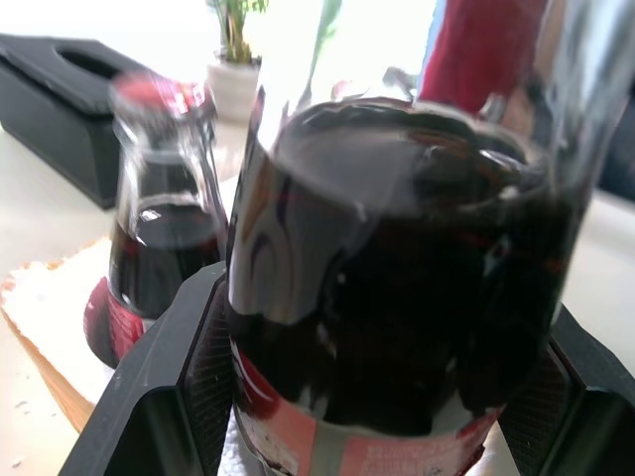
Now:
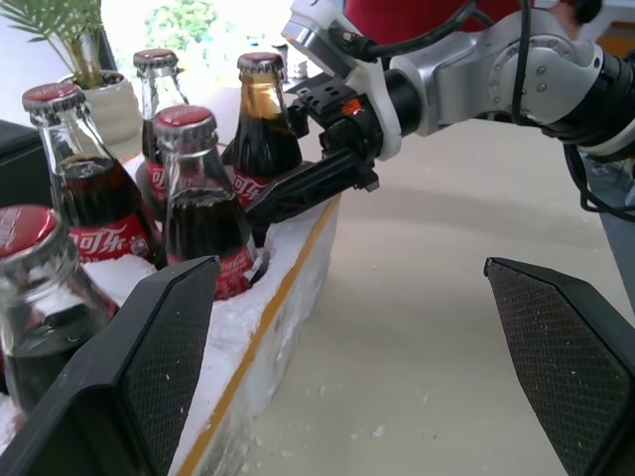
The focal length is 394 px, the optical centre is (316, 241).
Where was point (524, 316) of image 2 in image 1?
on the gripper
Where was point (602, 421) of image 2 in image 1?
on the gripper
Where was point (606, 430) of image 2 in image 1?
on the gripper
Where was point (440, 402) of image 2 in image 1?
out of view
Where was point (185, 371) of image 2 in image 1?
on the gripper
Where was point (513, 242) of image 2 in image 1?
out of view
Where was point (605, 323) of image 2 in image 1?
on the gripper
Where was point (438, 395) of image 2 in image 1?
out of view
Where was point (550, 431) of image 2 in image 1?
on the gripper
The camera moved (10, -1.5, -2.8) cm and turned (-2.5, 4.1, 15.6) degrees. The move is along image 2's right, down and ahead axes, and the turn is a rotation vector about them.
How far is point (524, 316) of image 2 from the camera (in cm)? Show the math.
Match in image 1: it moves with the camera, so can't triangulate
Estimated depth ≈ 8.5 cm
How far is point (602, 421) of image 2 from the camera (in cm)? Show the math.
Match in image 1: it moves with the camera, so can't triangulate
Estimated depth ≈ 6.1 cm
